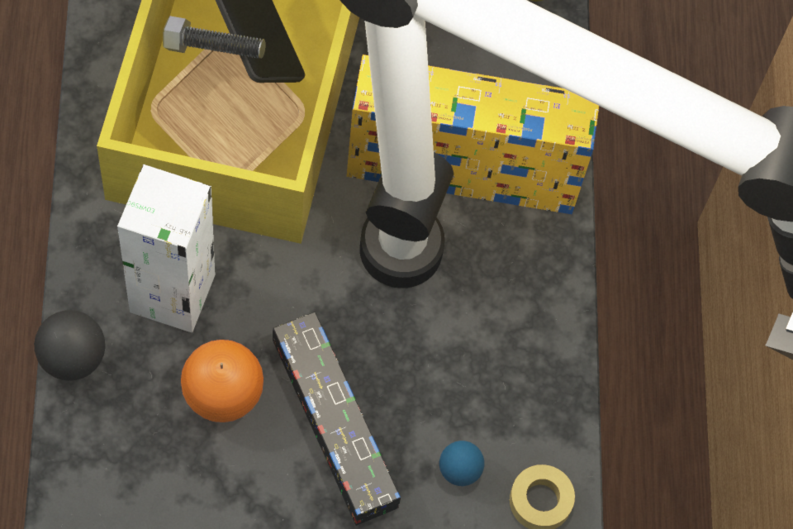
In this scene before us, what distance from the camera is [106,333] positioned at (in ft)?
6.746

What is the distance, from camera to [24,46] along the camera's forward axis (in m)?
2.926

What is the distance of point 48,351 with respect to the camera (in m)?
1.984

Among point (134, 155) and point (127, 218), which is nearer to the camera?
point (127, 218)

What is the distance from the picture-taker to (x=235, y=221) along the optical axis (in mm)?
2092

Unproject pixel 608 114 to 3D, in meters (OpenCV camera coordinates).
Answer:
(0.293, -0.207, 2.939)

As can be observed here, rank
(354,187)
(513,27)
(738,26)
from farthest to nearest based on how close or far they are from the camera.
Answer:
1. (738,26)
2. (354,187)
3. (513,27)

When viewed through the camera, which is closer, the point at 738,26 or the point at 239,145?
the point at 239,145

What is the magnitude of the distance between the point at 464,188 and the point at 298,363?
0.255 m

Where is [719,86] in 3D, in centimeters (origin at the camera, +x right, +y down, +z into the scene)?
(45.0, -24.9, 296.8)

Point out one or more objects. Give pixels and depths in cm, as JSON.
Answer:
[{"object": "ball", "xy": [69, 345], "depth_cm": 198.1}, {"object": "box", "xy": [335, 418], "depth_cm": 199.9}]

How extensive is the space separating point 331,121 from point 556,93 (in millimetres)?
253

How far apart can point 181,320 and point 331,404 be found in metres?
0.169

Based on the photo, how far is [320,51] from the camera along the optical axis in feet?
7.183

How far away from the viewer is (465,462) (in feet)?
6.504

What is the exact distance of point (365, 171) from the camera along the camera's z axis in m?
2.120

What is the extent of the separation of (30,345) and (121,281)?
0.712 m

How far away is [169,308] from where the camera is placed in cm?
202.1
